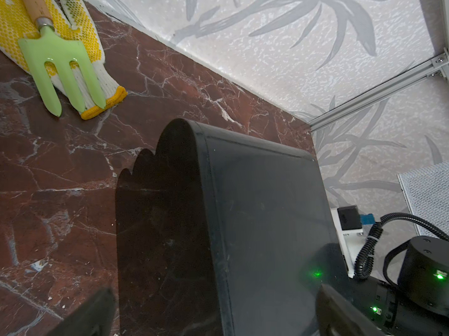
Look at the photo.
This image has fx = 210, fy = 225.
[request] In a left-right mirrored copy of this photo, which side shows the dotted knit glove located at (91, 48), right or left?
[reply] right
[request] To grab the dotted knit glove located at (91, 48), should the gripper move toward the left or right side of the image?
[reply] left
